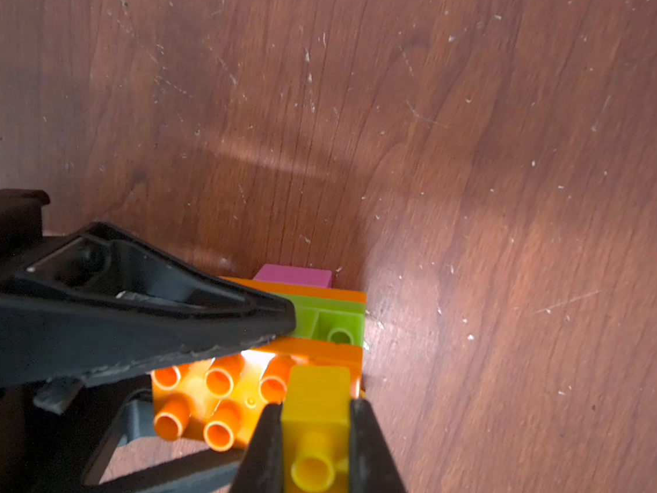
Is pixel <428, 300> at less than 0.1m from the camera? No
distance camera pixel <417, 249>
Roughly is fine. 0.17m
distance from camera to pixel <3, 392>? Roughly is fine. 0.10m
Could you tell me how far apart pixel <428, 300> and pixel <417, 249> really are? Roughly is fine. 0.02m
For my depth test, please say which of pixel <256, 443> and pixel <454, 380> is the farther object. Pixel <454, 380>
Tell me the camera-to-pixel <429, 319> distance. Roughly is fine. 0.18m
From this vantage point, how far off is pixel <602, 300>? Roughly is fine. 0.16m
